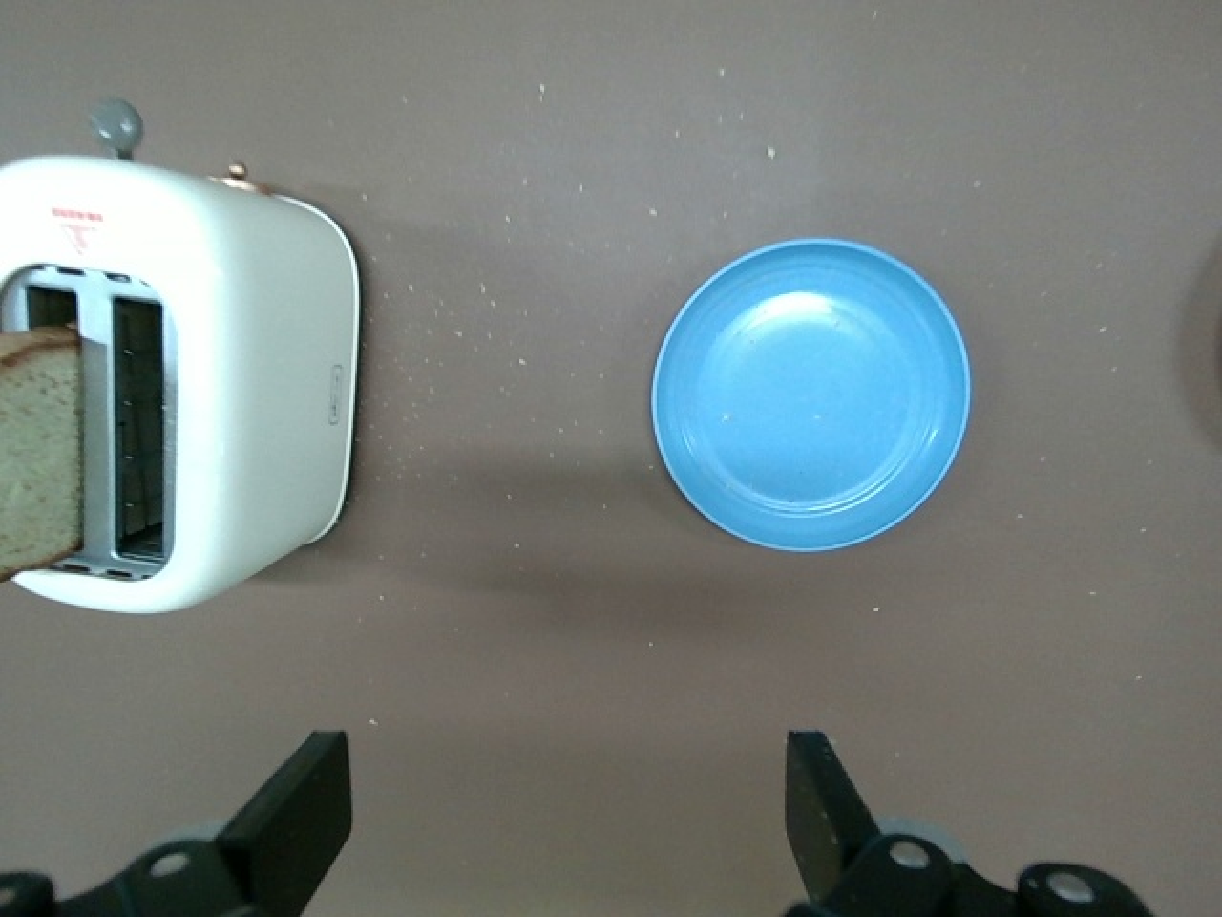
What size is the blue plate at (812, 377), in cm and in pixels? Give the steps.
Physical span ≈ 19.8 cm
Edges: (653, 394), (969, 394)
Apparent span = 969 - 653 = 316 px
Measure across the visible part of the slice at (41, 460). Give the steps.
Physical span ≈ 11.1 cm
Edges: (41, 329), (41, 566)
Apparent span = 566 - 329 = 237 px
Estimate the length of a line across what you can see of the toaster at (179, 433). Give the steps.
Physical span ≈ 21.1 cm
Edges: (179, 174), (179, 608)
Apparent span = 608 - 174 = 434 px
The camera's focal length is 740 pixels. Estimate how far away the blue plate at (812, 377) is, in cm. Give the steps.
Distance from the camera = focal length * physical span / apparent span = 740 * 19.8 / 316 = 46.4 cm
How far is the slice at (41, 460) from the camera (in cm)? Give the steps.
Distance from the camera = focal length * physical span / apparent span = 740 * 11.1 / 237 = 34.7 cm
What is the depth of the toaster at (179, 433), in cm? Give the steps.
Distance from the camera = focal length * physical span / apparent span = 740 * 21.1 / 434 = 36.0 cm
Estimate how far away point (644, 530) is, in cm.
51.6
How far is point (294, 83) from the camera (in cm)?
47.0
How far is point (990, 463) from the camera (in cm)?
49.4
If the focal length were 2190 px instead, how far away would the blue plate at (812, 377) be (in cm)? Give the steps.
Distance from the camera = focal length * physical span / apparent span = 2190 * 19.8 / 316 = 137.2 cm
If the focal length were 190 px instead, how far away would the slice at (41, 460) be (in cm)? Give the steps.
Distance from the camera = focal length * physical span / apparent span = 190 * 11.1 / 237 = 8.9 cm
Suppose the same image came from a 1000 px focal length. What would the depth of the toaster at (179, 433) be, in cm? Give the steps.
Distance from the camera = focal length * physical span / apparent span = 1000 * 21.1 / 434 = 48.6 cm
